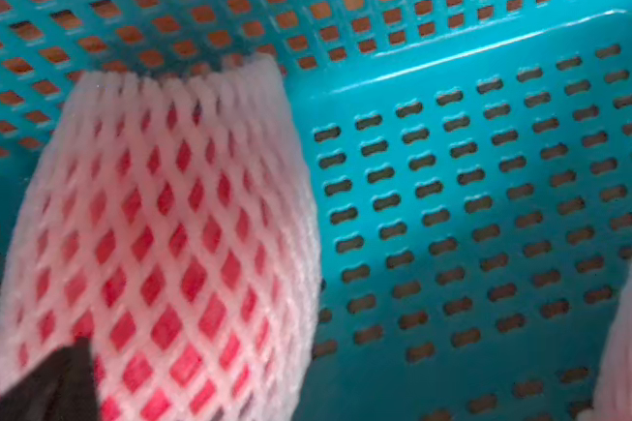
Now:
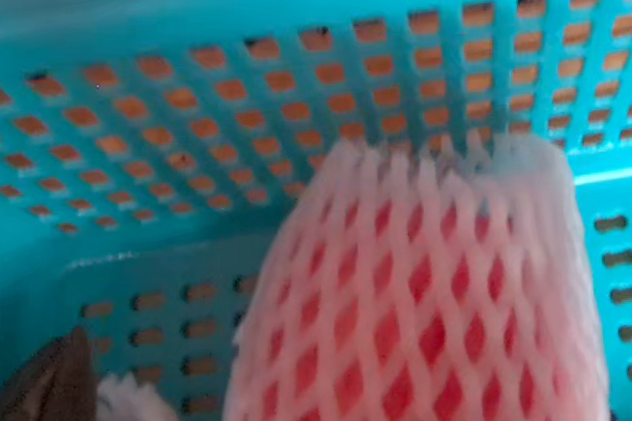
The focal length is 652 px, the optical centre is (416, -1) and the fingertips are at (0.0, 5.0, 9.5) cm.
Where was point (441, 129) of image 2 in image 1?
[197, 58]
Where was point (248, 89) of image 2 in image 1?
[2, 40]
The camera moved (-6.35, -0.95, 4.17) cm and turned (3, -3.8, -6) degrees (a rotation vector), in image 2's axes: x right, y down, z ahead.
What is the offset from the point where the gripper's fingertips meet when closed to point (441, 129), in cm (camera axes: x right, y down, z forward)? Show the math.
Match in image 1: (197, 58)
Lens distortion: small
Without the rotation = (197, 58) rotated by (-3, 3.8, 6) degrees = (236, 70)
Shift in x = 236 - 441 = -205 px
Pixels from centre = 236 - 416 = -180 px
Depth = (focal length * move right - pixels from centre * move ahead) / shift = (652 * (-6.35) - (-180) * 4.17) / (-205) = (-4140.2 - (-750.6)) / (-205) = -3389.6 / (-205) = 16.5 cm
Right of the camera ≈ 0.6 cm
Down from the camera ≈ 3.1 cm
From the fingertips = (right, down, depth) - fingertips = (0.6, 3.1, 16.5) - (0.0, 5.0, 9.5) = (0.6, -1.9, 7.0) cm
Would the fingertips close on that exact spot? no
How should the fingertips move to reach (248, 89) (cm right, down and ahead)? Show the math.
Match in image 1: (2, 40)
Lens distortion: small
Without the rotation = (2, 40) rotated by (-3, 3.8, 6) degrees = (56, 32)
Shift in x = 56 - 248 = -192 px
Pixels from centre = 56 - 416 = -360 px
Depth = (focal length * move right - pixels from centre * move ahead) / shift = (652 * (-6.35) - (-360) * 4.17) / (-192) = (-4140.2 - (-1501.2)) / (-192) = -2639 / (-192) = 13.7 cm
Right of the camera = (x - centre x) * depth / focal length = (248 - 416) * 13.7 / 652 = -3.5 cm
Down from the camera = (y - centre y) * depth / focal length = (89 - (-1)) * 13.7 / 652 = 1.9 cm
From the fingertips = (right, down, depth) - fingertips = (-3.5, 1.9, 13.7) - (0.0, 5.0, 9.5) = (-3.5, -3.1, 4.2) cm
Would the fingertips close on that exact spot? no
